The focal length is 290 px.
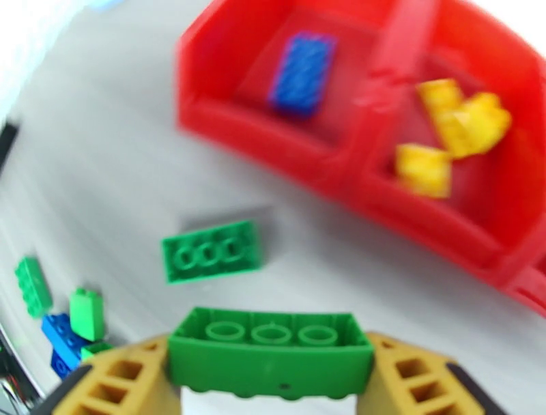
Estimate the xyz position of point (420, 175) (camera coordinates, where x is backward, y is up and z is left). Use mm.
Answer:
(-161, 21, -93)

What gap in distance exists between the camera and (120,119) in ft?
0.766

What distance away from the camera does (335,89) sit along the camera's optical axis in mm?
202

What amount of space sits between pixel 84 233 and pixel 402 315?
0.271 meters

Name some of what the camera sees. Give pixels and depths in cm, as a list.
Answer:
- long green studded plastic brick (270,345): 8.0 cm

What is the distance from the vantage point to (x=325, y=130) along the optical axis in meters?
0.197

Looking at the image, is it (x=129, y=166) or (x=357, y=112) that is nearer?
(x=357, y=112)

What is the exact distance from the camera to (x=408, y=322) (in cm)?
16.7

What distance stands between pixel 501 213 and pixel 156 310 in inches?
10.32

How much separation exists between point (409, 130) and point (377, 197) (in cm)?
7.9

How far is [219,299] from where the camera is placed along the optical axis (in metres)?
0.191

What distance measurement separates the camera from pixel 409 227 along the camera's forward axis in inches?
5.76

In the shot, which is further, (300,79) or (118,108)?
(118,108)

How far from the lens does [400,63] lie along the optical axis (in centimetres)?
11.6

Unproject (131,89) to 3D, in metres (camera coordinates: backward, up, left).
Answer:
(-0.238, 0.118, 0.139)

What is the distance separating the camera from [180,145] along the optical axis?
8.51 inches
